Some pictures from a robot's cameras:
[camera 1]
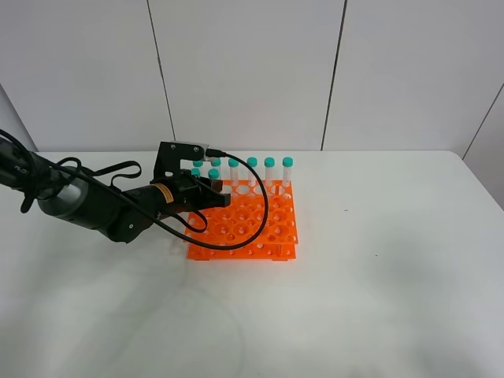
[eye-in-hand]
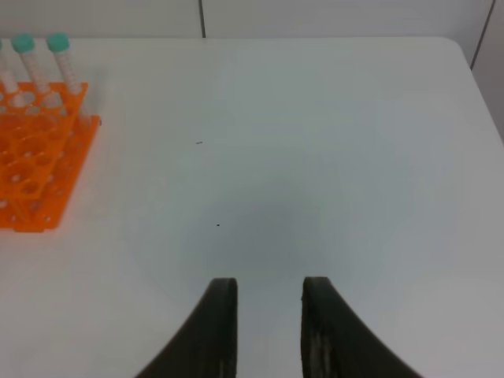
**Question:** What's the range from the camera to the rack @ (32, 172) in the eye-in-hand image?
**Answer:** About 0.456m.

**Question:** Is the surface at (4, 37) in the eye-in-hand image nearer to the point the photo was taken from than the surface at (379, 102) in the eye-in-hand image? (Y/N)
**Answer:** N.

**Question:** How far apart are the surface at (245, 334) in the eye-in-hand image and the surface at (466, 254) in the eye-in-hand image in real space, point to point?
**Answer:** About 0.220m.

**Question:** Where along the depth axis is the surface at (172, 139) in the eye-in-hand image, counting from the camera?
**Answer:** About 0.559m.

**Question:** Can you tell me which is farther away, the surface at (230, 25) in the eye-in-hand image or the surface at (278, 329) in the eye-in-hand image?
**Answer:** The surface at (230, 25) in the eye-in-hand image.

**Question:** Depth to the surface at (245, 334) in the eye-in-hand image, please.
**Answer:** About 0.399m.

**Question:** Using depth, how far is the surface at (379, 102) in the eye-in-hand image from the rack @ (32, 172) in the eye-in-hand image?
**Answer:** About 0.405m.

